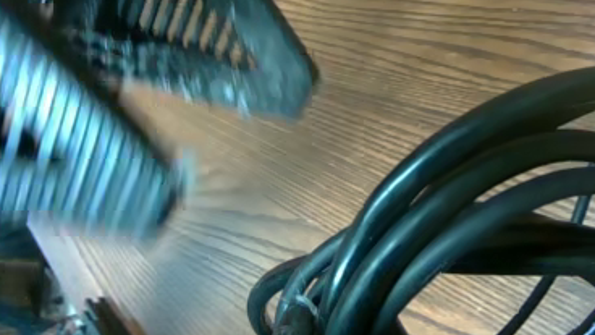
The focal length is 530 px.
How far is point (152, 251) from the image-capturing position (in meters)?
0.530

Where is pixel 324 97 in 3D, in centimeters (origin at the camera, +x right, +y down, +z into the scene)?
(1.8, -4.5, 33.9)

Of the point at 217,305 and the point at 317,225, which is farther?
the point at 217,305

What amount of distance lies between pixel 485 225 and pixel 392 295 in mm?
18

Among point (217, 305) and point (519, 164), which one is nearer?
point (519, 164)

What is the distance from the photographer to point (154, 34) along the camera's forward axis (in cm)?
13.6

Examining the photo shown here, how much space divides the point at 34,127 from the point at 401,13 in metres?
0.247

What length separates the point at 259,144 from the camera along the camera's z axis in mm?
396

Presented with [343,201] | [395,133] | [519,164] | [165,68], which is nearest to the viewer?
[519,164]

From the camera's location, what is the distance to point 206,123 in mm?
465

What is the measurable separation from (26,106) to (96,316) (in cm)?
55.7

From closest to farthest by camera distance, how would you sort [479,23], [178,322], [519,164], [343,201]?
[519,164] < [479,23] < [343,201] < [178,322]

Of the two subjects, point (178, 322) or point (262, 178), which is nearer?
point (262, 178)

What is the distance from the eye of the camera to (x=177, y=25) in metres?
0.133

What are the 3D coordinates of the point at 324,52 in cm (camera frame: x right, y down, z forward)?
(1.8, -7.6, 34.2)

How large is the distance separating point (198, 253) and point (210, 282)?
0.106 feet

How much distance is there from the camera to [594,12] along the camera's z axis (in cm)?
20.2

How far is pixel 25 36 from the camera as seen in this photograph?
0.229 feet

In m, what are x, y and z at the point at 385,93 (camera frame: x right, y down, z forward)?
(0.051, -0.043, 0.296)

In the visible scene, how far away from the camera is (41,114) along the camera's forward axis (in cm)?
7.5

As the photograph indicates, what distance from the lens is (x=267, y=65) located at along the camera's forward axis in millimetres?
124

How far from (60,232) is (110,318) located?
0.812 ft
